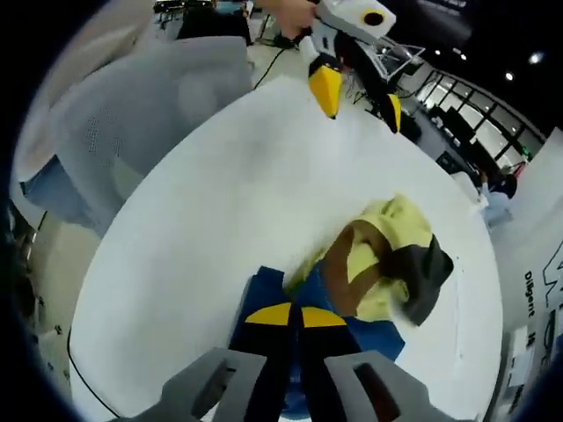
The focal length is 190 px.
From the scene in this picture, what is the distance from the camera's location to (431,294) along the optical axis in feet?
0.507

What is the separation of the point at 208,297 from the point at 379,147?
18.37 inches

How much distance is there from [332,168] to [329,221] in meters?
0.104

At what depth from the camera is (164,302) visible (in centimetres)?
12.6

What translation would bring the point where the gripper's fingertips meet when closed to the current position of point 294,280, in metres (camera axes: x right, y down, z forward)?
(-0.009, 0.005, 0.050)

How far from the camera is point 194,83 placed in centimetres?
23.5

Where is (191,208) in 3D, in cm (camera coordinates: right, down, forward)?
(-10.8, -1.2, 18.0)

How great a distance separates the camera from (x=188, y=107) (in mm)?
253

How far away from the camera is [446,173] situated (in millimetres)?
585

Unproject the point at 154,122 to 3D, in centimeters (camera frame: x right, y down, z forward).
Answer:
(-21.9, -15.6, 20.7)

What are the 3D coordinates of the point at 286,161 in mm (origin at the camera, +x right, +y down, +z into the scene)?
(-7, -85, 262)

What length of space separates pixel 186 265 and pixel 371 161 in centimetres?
36.8

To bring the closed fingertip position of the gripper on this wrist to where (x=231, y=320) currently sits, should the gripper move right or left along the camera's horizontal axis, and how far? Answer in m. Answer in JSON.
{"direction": "left", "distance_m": 0.063}

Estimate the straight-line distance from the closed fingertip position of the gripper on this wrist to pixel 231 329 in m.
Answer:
0.075

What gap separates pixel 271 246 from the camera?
18.9 centimetres

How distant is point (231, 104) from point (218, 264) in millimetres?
316

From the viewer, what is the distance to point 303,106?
0.388 m

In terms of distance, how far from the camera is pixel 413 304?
0.529 feet

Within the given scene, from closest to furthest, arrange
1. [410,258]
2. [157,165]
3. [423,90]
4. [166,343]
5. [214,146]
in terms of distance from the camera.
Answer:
[166,343] < [410,258] < [157,165] < [214,146] < [423,90]

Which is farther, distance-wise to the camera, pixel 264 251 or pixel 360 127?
pixel 360 127

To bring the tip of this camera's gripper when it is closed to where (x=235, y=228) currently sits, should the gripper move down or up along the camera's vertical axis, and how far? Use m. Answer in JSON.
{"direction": "up", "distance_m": 0.047}

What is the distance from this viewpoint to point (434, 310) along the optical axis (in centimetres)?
20.9

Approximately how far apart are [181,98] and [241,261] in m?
0.292

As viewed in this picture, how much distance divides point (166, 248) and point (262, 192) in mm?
127

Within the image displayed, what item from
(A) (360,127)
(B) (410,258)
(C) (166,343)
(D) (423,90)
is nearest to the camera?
(C) (166,343)

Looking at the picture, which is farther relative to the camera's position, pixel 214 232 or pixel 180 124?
pixel 180 124
